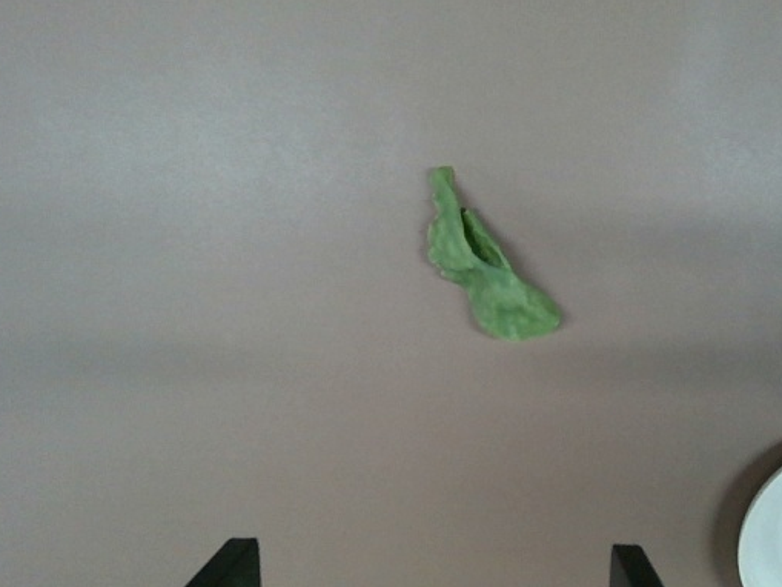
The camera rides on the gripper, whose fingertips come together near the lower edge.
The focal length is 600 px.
sideways + vertical offset from gripper axis to the lettuce at x=484, y=255
[1] right: 18 mm / up: 105 mm [2] right: 18 mm / down: 105 mm
1
From the camera, how far is the lettuce at x=484, y=255?
[1] 429 mm [2] 840 mm
1
